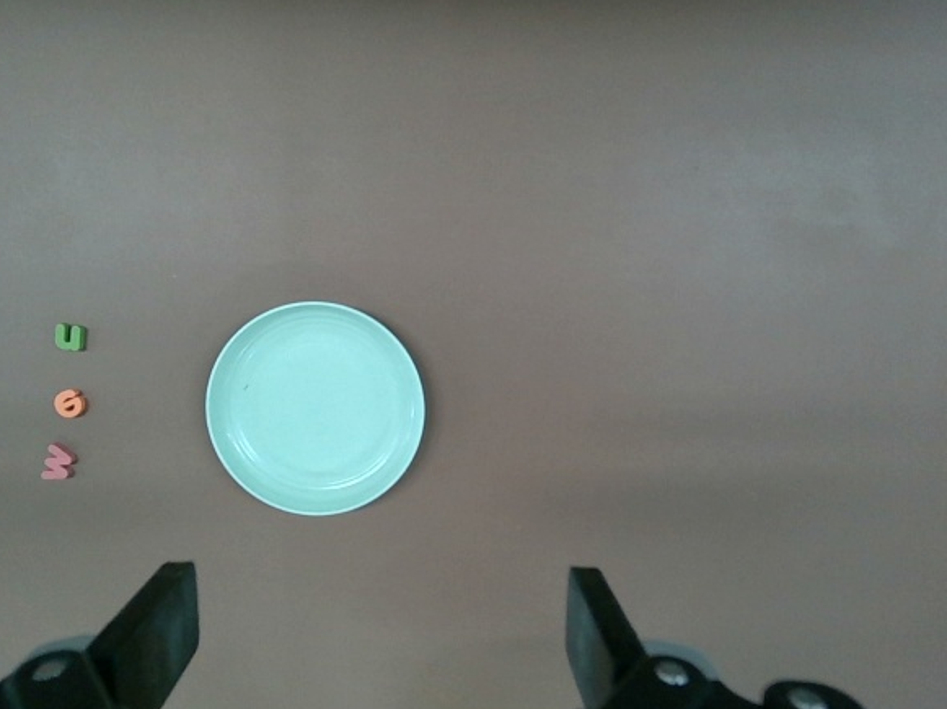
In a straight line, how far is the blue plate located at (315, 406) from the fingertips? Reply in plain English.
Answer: The blue plate is located 440 mm from the end effector's fingertips.
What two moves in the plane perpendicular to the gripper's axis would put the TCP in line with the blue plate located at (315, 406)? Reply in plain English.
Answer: To center the blue plate located at (315, 406) on the tool axis, the gripper moves 92 mm to the left and 42 mm down.
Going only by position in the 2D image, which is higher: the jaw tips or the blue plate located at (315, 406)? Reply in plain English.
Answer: The blue plate located at (315, 406) is higher in the 2D image.
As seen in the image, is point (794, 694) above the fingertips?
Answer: No.
